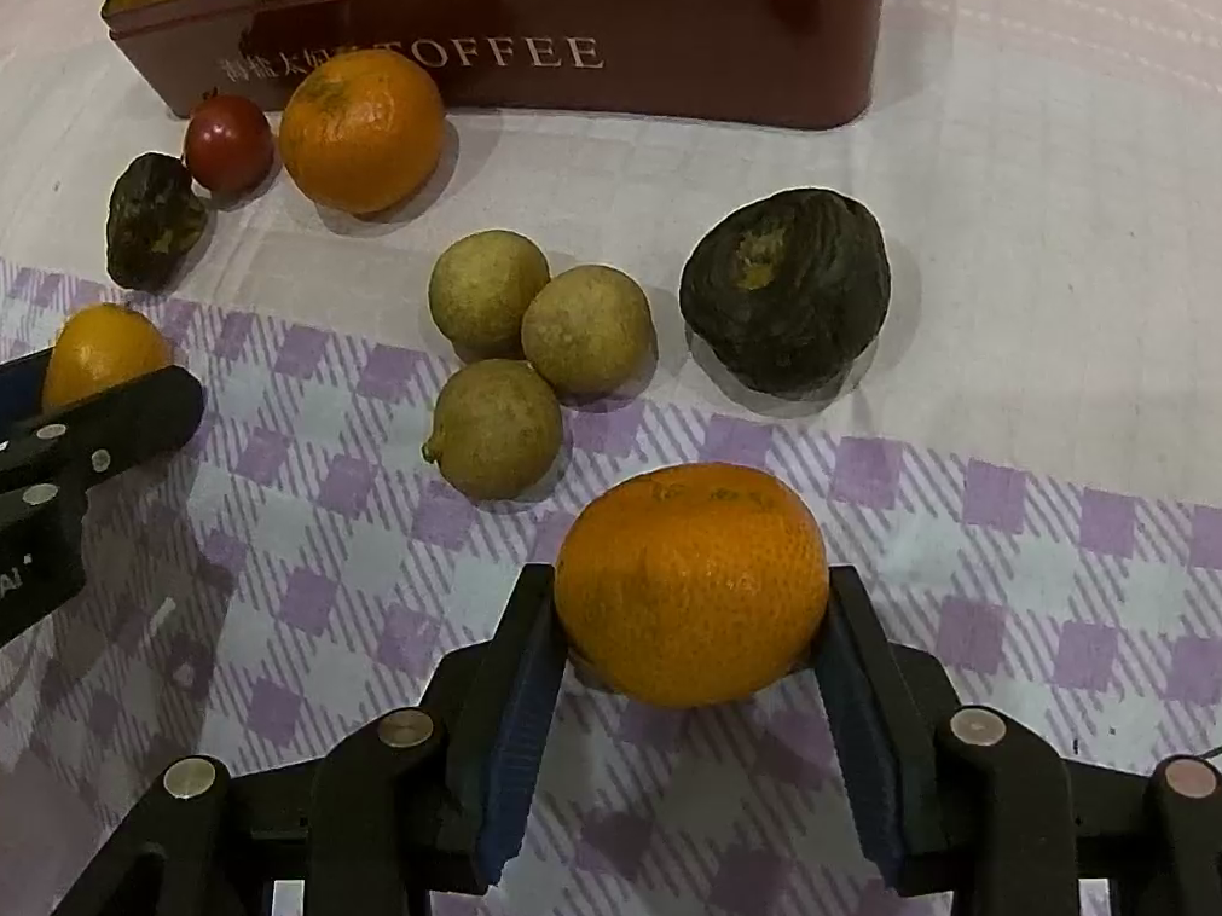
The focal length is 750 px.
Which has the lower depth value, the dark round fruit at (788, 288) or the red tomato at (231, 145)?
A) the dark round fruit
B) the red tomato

A

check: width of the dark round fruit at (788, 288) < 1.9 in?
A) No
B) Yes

B

